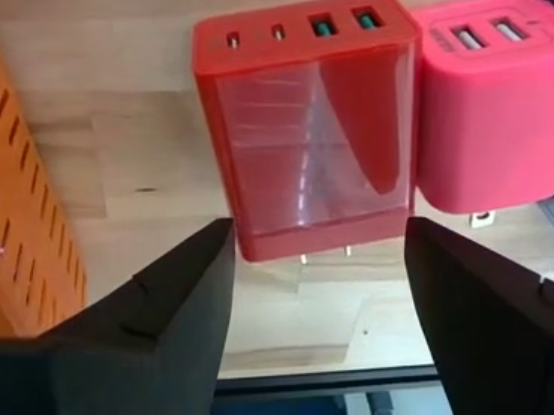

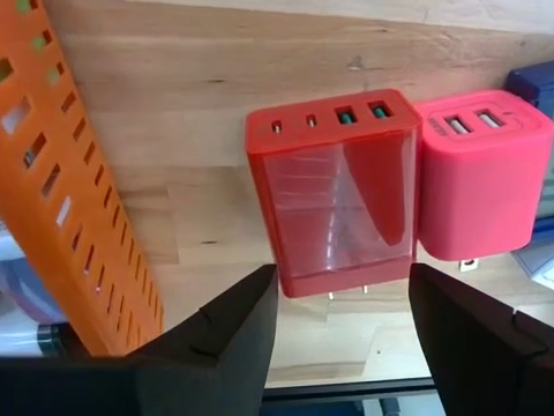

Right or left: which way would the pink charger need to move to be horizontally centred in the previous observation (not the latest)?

left

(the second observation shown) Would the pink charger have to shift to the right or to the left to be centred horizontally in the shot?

left

